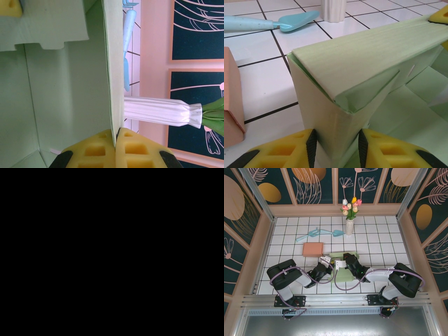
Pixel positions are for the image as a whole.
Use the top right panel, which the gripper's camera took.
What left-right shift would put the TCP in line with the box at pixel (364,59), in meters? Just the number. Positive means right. 0.011
